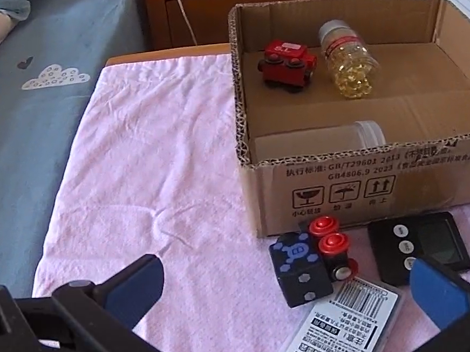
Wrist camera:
**A point further along the ray from the black timer past the red toy at pixel column 287, row 66 lies on which side of the red toy at pixel column 287, row 66, left or right? Format: JSON**
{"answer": "left"}

**Sorting the black timer and the red toy at pixel column 287, row 66 by pixel row counted from the top, smallest first, which ends up first in the list: the black timer or the red toy at pixel column 287, row 66? Format: JSON**
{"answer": "the red toy"}

**If the black-and-red cube toy at pixel column 311, row 258 drifted to the left in the image and the black timer didn't move, would the two get closer horizontally? Format: JSON**
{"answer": "no"}

